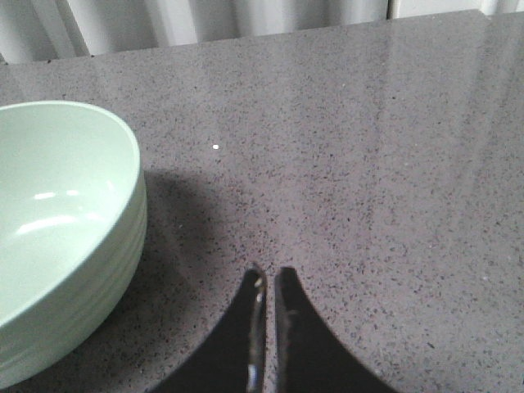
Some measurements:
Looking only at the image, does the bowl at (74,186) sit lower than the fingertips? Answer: No.
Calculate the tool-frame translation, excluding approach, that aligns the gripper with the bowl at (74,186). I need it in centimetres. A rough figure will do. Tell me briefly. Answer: It's 15 centimetres to the left and 4 centimetres down.
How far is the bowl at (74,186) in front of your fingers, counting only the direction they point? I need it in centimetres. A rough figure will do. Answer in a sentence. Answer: The gripper's remaining advance to be level with the bowl is 20 centimetres.
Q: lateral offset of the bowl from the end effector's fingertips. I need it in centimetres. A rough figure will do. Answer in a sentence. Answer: In the left-right direction, the bowl is displaced from the claw by 15 centimetres to the left.
